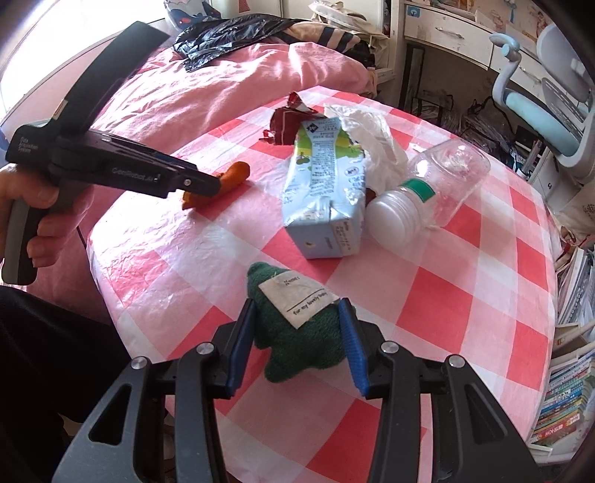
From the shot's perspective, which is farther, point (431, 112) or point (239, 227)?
point (431, 112)

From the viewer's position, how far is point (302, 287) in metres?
0.120

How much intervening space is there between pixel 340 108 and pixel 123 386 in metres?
0.231

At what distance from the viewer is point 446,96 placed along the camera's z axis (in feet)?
3.145

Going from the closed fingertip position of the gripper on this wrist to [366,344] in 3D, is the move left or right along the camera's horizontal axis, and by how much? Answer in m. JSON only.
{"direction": "right", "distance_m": 0.025}

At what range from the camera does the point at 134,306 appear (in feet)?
0.472

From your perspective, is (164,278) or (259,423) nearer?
(259,423)

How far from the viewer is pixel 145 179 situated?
10.2cm

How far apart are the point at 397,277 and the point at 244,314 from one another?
11.3cm

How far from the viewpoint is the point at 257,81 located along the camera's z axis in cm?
33.7

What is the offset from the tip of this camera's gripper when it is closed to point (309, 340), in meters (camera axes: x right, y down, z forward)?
(0.005, 0.006, -0.028)

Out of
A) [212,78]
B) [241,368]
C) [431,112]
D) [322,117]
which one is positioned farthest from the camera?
[431,112]

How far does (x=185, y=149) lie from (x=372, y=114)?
0.237 m

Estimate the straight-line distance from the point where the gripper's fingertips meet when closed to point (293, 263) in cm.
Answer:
4.7

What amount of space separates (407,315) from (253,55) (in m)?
0.660

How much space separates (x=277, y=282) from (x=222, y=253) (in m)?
0.073

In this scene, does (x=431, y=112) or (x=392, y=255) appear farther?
(x=431, y=112)

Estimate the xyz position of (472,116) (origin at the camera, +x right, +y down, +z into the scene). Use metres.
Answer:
(1.019, -0.777, 0.863)

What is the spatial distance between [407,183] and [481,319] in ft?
0.401

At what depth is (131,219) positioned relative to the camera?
0.199 meters

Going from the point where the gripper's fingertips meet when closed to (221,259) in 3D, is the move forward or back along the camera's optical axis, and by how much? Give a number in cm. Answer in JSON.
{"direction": "forward", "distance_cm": 4.1}

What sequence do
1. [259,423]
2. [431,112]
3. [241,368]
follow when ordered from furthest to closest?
[431,112] > [259,423] > [241,368]

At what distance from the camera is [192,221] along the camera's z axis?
0.634 ft

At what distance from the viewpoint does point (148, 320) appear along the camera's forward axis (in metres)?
0.139

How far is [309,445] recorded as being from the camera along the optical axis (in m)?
0.095

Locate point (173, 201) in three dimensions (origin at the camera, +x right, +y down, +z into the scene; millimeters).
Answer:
(-130, -50, 210)

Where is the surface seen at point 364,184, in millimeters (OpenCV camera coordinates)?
(45, -44, 144)
